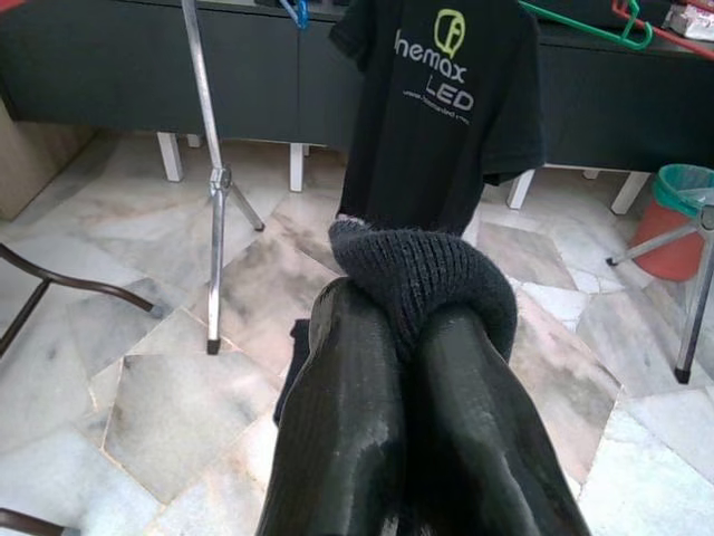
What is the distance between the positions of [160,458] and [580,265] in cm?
119.9

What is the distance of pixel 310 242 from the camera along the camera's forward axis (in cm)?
130.0

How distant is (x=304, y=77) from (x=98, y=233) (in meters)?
0.703

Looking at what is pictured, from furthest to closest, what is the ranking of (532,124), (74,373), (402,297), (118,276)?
(118,276), (74,373), (532,124), (402,297)

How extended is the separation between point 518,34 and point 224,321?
2.702 feet

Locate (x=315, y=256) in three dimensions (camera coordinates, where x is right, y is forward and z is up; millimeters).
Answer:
(-136, 1260, 33)

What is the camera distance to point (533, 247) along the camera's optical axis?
139.8cm

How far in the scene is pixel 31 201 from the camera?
1.322 m

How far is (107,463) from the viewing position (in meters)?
0.804

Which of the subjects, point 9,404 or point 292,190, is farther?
point 292,190

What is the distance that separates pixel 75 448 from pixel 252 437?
316 mm

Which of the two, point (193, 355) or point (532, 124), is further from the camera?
point (193, 355)

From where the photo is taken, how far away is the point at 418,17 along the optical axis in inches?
29.77

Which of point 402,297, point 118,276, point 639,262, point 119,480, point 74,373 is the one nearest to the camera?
point 402,297

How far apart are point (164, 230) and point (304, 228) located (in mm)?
393

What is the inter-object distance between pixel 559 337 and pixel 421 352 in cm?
117.0

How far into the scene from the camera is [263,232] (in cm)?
131.5

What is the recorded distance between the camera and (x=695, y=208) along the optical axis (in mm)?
1171

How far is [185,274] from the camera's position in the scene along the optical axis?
1.162m

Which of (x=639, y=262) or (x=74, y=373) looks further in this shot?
(x=639, y=262)

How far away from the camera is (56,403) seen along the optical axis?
87.6 centimetres

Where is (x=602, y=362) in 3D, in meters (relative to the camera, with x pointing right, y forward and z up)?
(0.567, 1.083, -0.224)

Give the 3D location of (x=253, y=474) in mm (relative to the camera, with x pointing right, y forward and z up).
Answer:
(-199, 813, -369)
